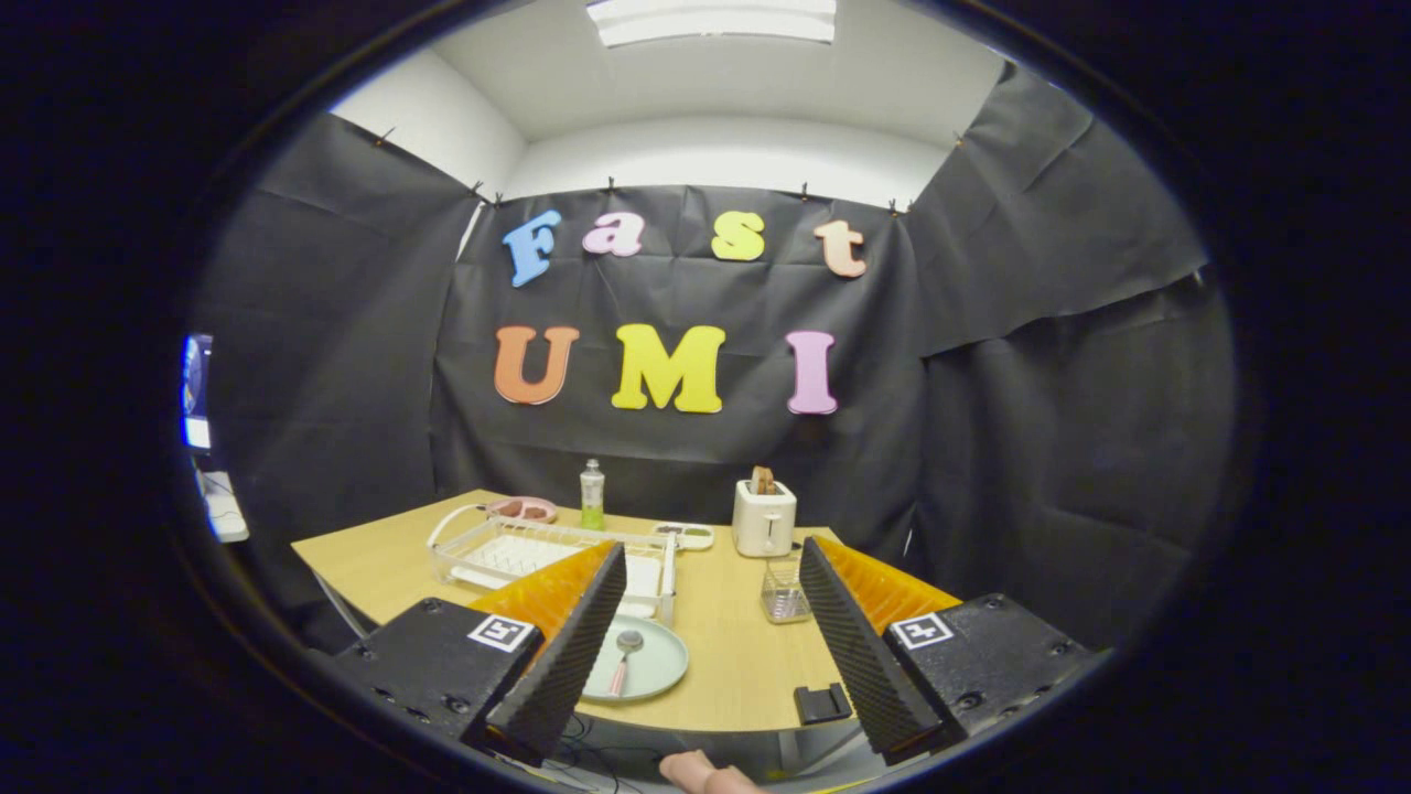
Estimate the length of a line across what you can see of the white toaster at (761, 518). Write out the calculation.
True size ≈ 13.7 cm
Edges: (733, 517), (794, 520)
Apparent size = sqrt((794 - 733)^2 + (520 - 517)^2) = 61 px
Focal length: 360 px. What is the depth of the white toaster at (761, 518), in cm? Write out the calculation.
Depth = focal length * true size / apparent size = 360 * 13.7 / 61 = 80.9 cm
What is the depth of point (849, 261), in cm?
115.5
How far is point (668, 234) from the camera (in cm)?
115.6
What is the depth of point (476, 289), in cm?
106.5
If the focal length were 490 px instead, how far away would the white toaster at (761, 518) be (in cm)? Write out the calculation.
Depth = focal length * true size / apparent size = 490 * 13.7 / 61 = 110.0 cm
